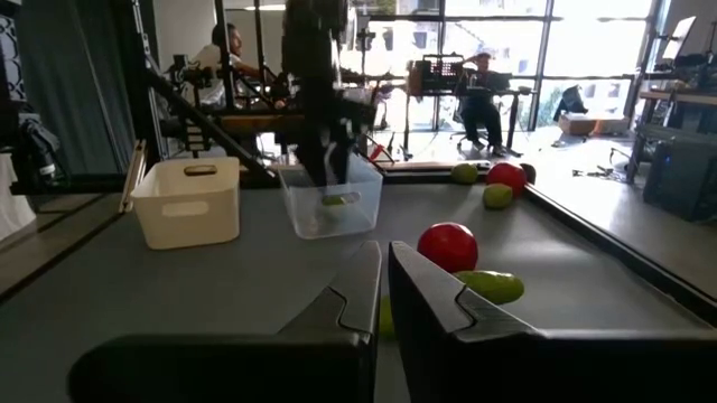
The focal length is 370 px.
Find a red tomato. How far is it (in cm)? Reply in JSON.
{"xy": [446, 242], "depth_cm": 41.2}
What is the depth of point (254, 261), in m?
0.474
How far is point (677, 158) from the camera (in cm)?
305.8
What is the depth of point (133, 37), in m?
0.655
